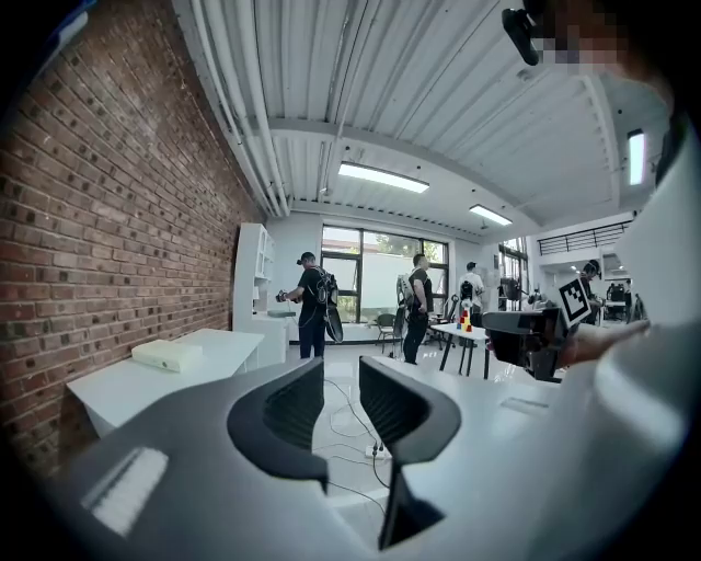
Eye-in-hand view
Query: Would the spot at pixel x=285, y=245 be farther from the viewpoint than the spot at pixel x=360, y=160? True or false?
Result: True.
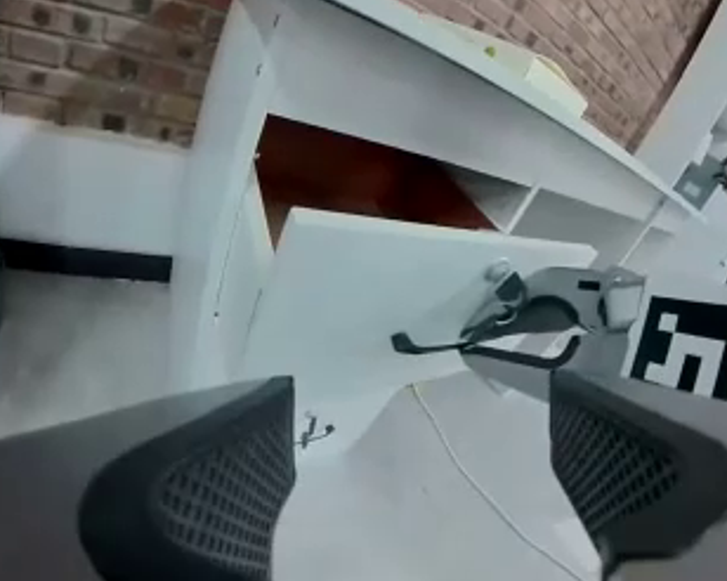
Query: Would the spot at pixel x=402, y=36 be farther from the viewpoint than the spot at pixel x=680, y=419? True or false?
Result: True.
